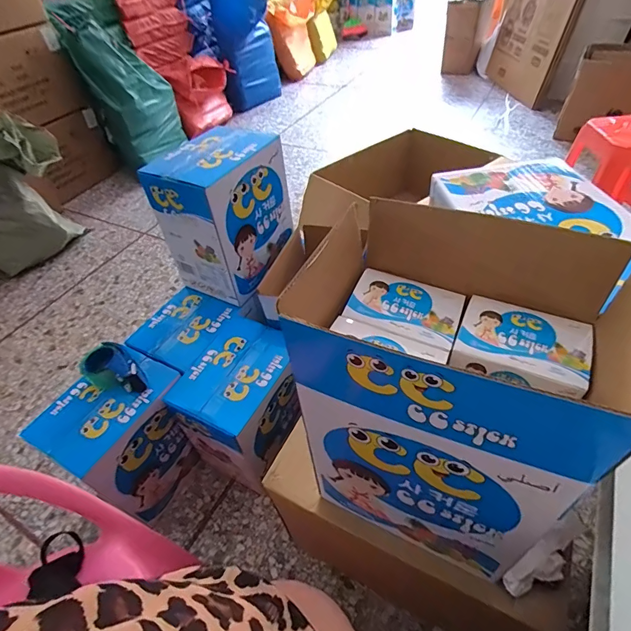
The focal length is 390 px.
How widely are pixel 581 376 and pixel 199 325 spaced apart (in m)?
0.913

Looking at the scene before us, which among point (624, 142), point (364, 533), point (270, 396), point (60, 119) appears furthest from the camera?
point (60, 119)

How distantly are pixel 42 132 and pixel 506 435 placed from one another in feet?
7.886

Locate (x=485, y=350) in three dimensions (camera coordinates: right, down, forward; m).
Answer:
(0.200, 0.041, 0.457)

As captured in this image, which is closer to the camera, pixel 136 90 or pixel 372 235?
pixel 372 235

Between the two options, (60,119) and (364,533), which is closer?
(364,533)

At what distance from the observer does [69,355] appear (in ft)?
5.268

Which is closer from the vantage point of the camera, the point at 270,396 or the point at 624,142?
the point at 270,396

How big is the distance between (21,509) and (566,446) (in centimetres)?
145.1

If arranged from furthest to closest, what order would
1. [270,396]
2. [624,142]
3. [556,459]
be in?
[624,142] → [270,396] → [556,459]

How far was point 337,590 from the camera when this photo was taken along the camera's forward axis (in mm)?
948

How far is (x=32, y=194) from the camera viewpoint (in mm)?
1838

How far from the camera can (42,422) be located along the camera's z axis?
932 mm

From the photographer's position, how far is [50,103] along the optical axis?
7.277 feet

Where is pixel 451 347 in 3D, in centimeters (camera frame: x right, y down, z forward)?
(16.3, 3.8, 47.0)

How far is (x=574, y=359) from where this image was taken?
43.2 cm

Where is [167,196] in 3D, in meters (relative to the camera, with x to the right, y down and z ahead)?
(-0.354, -0.285, 0.944)

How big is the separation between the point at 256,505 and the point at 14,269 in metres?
1.756

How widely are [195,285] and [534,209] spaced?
897 millimetres

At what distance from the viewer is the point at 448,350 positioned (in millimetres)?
469

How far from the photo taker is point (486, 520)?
462 millimetres

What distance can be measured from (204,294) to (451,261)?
32.38 inches

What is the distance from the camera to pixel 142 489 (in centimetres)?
99.3
